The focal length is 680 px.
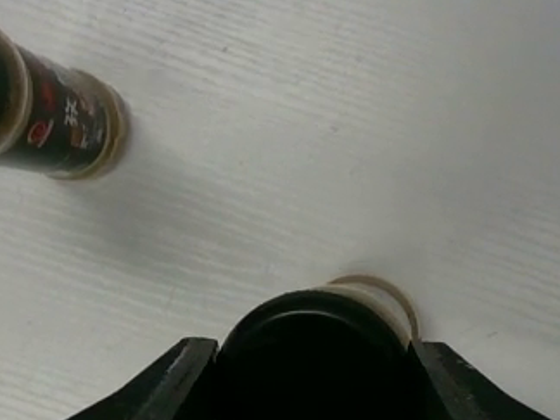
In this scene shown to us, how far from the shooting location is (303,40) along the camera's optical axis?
9.65 inches

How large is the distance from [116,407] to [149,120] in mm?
165

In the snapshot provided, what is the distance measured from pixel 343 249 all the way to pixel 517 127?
0.073 metres

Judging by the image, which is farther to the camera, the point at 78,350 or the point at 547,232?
the point at 78,350

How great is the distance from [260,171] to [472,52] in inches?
3.33

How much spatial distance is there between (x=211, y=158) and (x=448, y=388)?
0.158 metres

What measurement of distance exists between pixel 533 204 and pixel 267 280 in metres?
0.097

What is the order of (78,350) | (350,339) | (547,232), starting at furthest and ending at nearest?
(78,350), (547,232), (350,339)

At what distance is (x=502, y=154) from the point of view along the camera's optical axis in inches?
9.18

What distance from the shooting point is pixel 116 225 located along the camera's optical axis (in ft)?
0.832

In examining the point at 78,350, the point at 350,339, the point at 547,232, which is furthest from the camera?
the point at 78,350

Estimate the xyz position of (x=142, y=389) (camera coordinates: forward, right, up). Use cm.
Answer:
(10.8, -2.2, -2.9)

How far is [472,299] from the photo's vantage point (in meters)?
0.233

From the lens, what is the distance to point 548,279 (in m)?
0.229

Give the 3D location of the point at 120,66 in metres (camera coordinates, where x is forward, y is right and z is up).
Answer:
(0.255, -0.058, 0.052)

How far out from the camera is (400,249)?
23.7 centimetres

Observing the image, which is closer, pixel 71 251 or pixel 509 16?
pixel 509 16

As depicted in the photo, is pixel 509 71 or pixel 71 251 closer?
pixel 509 71

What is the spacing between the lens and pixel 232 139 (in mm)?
248

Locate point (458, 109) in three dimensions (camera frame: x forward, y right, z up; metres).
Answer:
(0.236, 0.062, 0.035)

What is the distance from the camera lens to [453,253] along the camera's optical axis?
9.24 inches

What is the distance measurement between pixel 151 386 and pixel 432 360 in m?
0.051

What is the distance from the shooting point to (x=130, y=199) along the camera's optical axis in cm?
25.3
